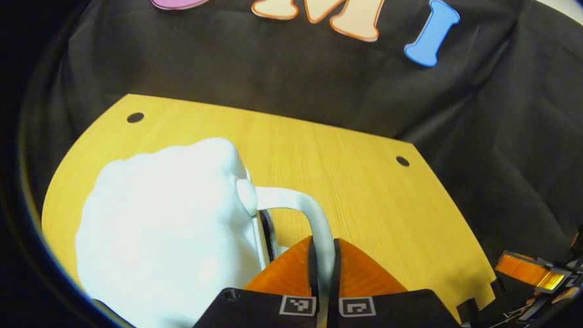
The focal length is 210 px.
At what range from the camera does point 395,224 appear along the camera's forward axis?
40.5 centimetres

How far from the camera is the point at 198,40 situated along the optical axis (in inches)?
17.48

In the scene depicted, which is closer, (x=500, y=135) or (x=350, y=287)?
(x=350, y=287)

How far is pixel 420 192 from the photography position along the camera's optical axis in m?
0.510

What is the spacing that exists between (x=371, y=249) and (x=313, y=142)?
0.361 metres

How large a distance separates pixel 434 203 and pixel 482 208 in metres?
0.471

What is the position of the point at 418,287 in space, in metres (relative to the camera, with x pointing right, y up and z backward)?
(0.228, -0.282, -0.280)

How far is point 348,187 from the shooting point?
47.4 cm

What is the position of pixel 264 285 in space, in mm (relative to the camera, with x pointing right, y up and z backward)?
(-17, -69, -87)

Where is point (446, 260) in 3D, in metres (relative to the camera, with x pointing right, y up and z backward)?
(0.339, -0.264, -0.332)

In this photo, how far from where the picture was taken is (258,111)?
2.140 feet

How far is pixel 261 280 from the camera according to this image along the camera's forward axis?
0.093 meters

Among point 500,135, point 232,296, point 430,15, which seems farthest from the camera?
point 500,135

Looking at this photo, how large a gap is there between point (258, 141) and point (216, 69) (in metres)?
0.280

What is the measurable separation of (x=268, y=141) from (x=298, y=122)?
158 mm

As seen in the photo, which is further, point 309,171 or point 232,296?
point 309,171

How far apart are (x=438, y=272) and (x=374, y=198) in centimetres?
25.9

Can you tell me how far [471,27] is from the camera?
360mm

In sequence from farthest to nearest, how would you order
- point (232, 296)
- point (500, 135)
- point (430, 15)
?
point (500, 135) → point (430, 15) → point (232, 296)

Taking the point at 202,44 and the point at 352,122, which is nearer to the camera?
the point at 202,44

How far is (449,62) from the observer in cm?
48.3

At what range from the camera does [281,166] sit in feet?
1.580

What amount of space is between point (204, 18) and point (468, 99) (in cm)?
98.3
